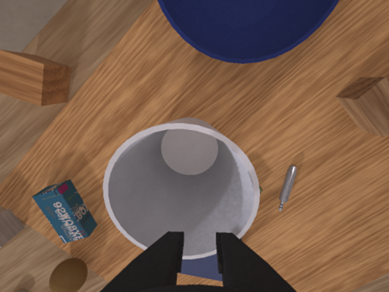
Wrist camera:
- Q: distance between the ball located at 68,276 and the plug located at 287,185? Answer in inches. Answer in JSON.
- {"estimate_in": 10.5}
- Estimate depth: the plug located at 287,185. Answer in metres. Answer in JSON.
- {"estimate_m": 0.201}
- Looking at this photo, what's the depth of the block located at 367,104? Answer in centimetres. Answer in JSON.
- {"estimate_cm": 15.6}
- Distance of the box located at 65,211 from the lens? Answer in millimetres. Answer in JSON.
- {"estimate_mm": 206}
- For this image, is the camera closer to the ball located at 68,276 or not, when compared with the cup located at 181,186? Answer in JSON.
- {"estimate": false}
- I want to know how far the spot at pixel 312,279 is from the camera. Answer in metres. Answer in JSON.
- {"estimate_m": 0.253}
